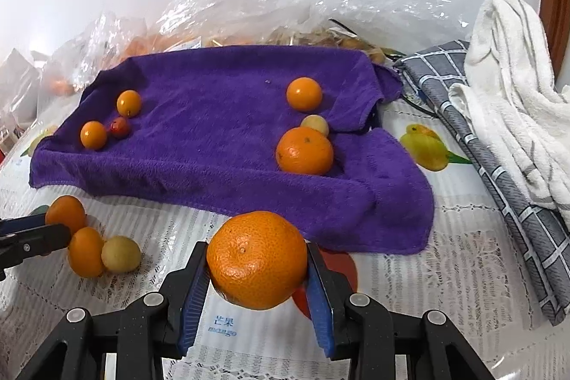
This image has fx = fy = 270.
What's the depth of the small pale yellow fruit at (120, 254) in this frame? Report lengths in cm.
Around 15.4 centimetres
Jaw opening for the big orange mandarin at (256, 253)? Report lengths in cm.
Around 4.0 centimetres
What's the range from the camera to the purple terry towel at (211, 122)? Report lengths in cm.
Around 25.2 centimetres
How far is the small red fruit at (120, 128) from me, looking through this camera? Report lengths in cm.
Around 25.0 centimetres
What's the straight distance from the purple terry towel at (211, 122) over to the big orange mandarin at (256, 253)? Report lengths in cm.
Around 18.3 centimetres
